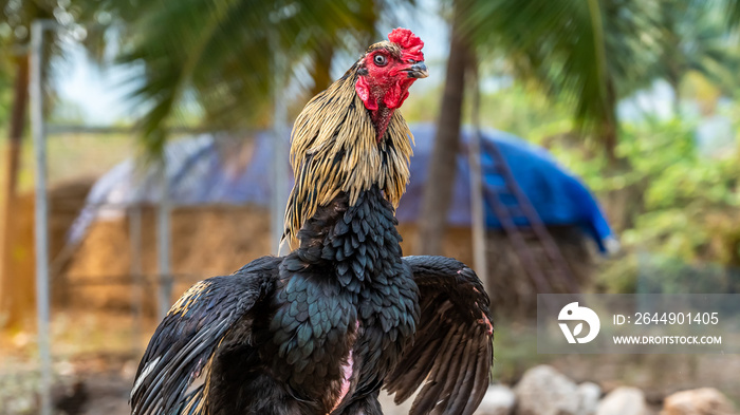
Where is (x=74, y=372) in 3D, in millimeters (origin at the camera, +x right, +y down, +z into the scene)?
(-3291, 1837, 7906)

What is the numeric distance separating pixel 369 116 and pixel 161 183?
14.7 feet

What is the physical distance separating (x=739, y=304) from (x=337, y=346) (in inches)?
255

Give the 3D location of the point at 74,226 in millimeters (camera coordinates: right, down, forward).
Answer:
(-3864, 249, 9281)

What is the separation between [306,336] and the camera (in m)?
2.58

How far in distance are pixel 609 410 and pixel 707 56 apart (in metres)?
11.8

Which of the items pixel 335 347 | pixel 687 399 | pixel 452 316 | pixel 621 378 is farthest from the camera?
pixel 621 378

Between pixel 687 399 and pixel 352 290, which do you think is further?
pixel 687 399

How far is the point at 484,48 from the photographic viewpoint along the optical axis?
5.77 metres

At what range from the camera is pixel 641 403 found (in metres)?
6.20

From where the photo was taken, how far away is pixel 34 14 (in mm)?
9289

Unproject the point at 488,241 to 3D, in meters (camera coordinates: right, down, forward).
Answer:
(1.78, 0.51, 10.63)

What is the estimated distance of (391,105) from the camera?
8.86 ft

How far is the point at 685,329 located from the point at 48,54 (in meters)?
8.44

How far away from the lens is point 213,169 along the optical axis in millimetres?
7699

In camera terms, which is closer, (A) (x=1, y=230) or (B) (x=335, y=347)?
(B) (x=335, y=347)

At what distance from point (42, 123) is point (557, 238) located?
7.64 m

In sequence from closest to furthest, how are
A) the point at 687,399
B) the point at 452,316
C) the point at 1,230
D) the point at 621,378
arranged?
the point at 452,316, the point at 687,399, the point at 621,378, the point at 1,230

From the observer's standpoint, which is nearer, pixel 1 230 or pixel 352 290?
pixel 352 290

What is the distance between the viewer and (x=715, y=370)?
22.6ft

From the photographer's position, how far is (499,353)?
7.79 metres

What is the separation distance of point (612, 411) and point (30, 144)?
25.4 feet

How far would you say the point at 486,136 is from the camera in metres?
10.7
